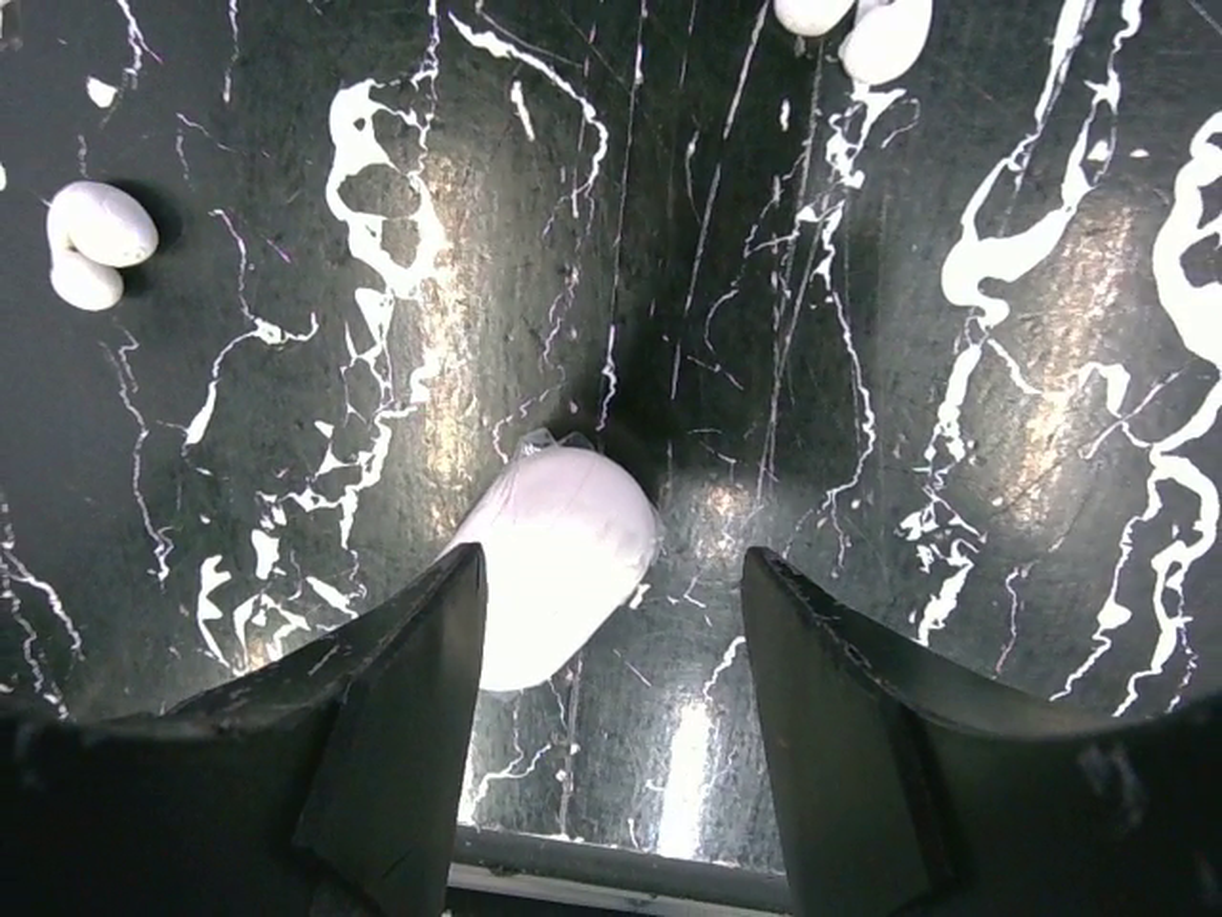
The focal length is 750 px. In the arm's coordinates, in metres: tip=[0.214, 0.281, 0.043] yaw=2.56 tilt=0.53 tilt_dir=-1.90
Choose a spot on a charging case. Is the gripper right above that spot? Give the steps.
Charging case: pixel (554, 554)
Going straight down, the gripper lands at: (619, 534)
Offset right in the image ≈ -0.014 m
Offset up in the image ≈ -0.003 m
Image right, in the arm's axes = (cos(yaw), sin(yaw)) = (cos(2.56), sin(2.56)) = (-0.836, 0.549)
Image up, in the arm's axes = (-sin(yaw), cos(yaw)) = (-0.549, -0.836)
Move = offset right × image right + offset up × image up = -0.014 × (-0.836, 0.549) + (-0.003) × (-0.549, -0.836) = (0.013, -0.005) m
Target = tip + move = (0.214, 0.281) + (0.013, -0.005) = (0.227, 0.276) m
Length of the move = √(0.013² + (-0.005)²) = 0.014 m
Lined up (within 0.02 m)? 0.014 < 0.02, so yes
